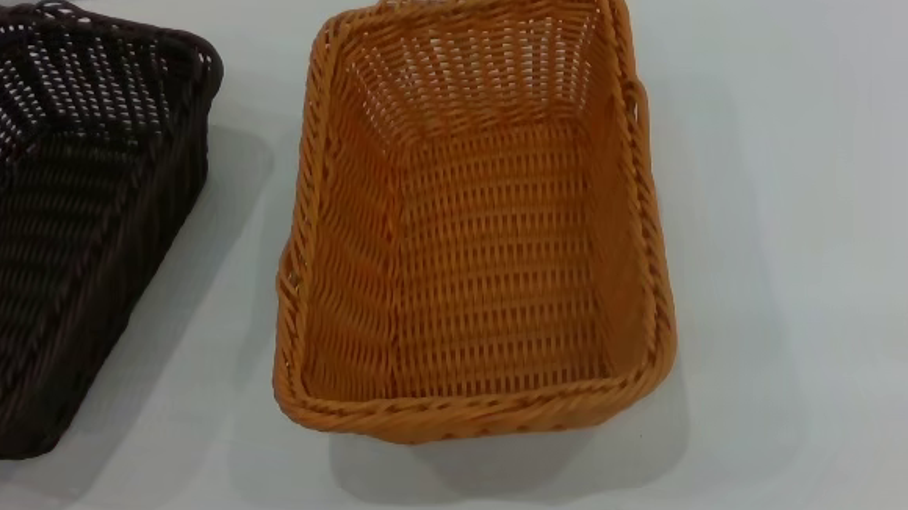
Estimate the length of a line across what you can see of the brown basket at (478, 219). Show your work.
Real size ≈ 19.6 cm
Opposite edges: (296, 203), (657, 216)
Size in pixels = √((657 − 296)² + (216 − 203)²) = 361 px
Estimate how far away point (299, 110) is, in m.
0.67
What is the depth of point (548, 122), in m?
0.62
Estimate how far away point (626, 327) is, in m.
0.49
